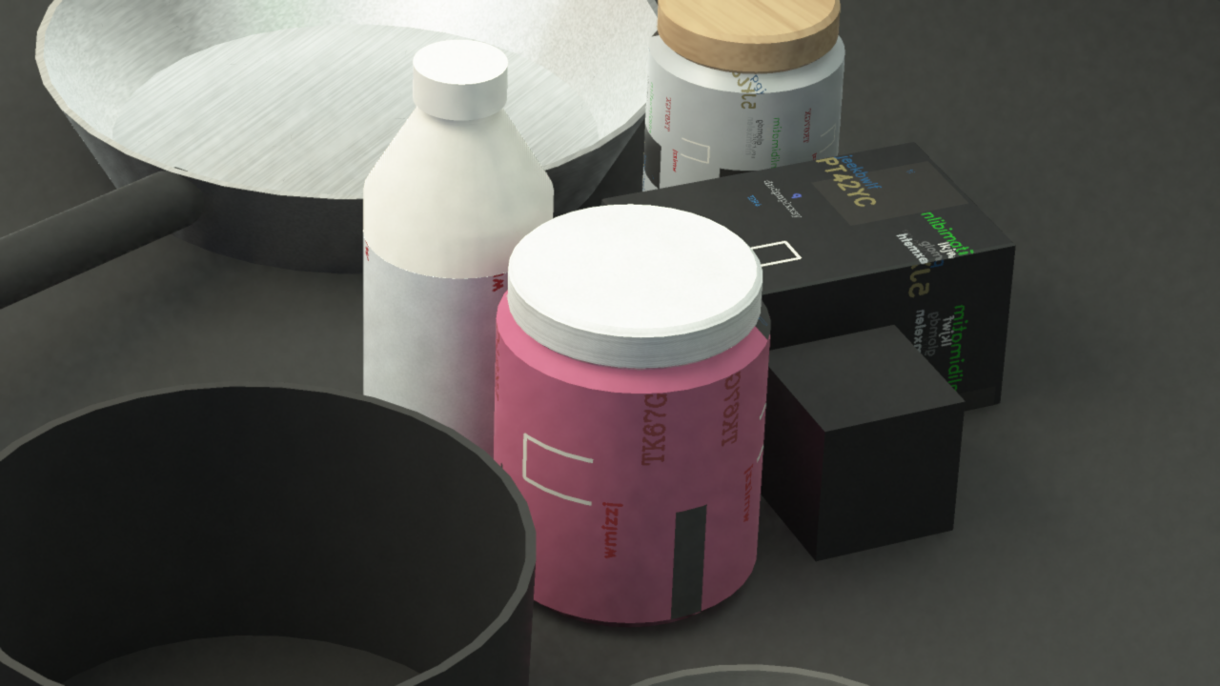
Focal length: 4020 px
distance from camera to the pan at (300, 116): 1.5 m
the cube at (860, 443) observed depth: 1.3 m
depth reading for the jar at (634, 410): 1.2 m
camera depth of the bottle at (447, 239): 1.3 m
